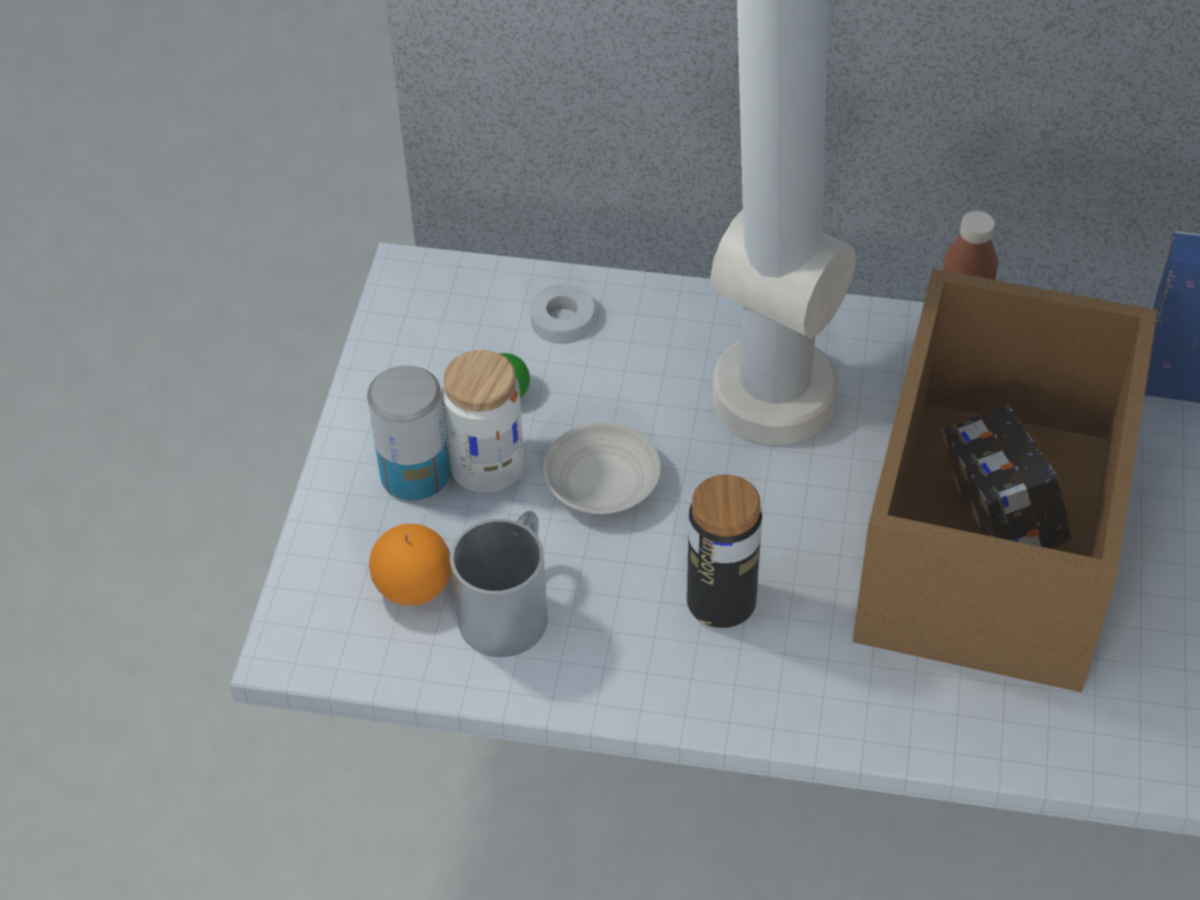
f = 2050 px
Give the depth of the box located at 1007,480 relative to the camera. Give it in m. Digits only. 1.77
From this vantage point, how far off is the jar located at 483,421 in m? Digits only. 1.82
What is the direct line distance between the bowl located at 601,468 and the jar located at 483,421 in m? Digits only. 0.15
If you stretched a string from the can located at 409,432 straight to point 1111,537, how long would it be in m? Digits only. 0.61
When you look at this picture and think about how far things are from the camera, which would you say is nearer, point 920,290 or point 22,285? point 920,290
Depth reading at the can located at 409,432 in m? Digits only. 1.83
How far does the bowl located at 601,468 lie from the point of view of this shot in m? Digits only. 1.92
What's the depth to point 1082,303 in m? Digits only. 1.82
